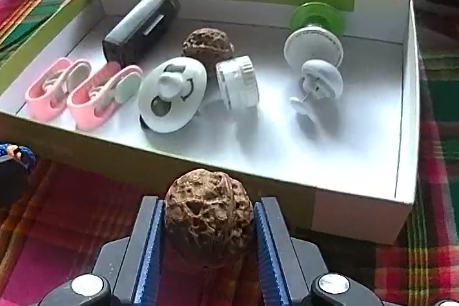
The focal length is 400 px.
Would turning the camera left reduce the error in centring the green-rimmed cardboard box at (342, 172)?
No
Which direction, left or right, would you tug the green-rimmed cardboard box at (342, 172) to get it farther from the middle of the image?
Right
